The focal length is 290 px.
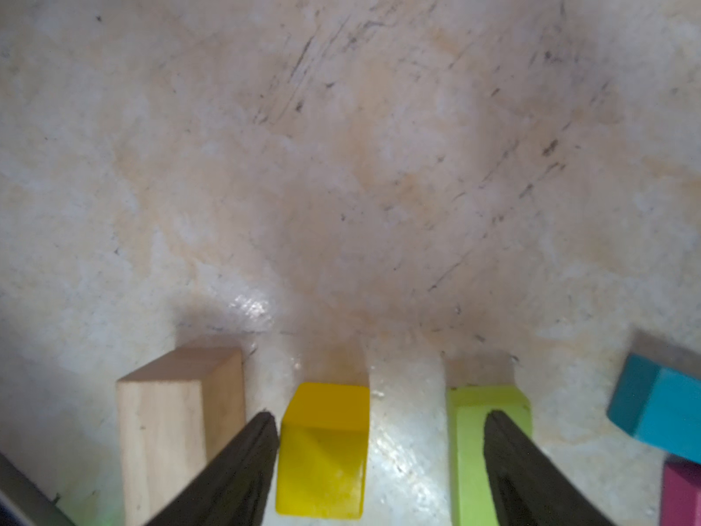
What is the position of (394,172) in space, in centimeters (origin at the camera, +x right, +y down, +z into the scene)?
(1.9, -3.5, 11.9)

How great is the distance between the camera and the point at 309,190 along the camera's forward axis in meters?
0.123

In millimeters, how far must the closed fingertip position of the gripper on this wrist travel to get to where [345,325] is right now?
41

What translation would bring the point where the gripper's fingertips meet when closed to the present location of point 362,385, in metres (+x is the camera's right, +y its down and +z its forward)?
(-0.004, -0.001, 0.031)

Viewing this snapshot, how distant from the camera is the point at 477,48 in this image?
11.3 cm

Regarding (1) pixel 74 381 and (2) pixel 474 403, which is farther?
(1) pixel 74 381

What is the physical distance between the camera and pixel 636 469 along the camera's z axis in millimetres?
118

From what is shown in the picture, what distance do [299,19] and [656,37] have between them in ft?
0.471

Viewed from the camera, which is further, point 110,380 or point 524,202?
point 110,380

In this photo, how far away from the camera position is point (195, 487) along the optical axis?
0.224 ft

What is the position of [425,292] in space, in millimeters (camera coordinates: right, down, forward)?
(32, 11, 122)

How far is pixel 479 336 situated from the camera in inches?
4.75

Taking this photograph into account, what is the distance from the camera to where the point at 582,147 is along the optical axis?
11.2cm

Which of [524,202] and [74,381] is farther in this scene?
[74,381]

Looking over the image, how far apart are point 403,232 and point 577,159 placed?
0.076 metres

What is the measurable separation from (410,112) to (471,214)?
0.046m

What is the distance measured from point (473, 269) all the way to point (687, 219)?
0.299ft

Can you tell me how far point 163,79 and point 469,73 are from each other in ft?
0.404

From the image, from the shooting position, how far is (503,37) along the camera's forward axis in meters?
0.112

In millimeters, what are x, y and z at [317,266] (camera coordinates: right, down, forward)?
(-13, 1, 125)

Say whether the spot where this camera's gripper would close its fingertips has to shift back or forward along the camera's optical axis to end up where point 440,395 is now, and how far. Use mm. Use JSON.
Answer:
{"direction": "forward", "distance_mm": 28}

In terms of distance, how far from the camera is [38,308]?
0.137 m

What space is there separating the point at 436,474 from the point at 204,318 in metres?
0.117

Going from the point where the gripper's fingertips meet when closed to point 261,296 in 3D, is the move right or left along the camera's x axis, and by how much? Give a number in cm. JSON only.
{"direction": "left", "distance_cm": 4.6}

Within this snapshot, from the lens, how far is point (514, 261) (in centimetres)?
11.7
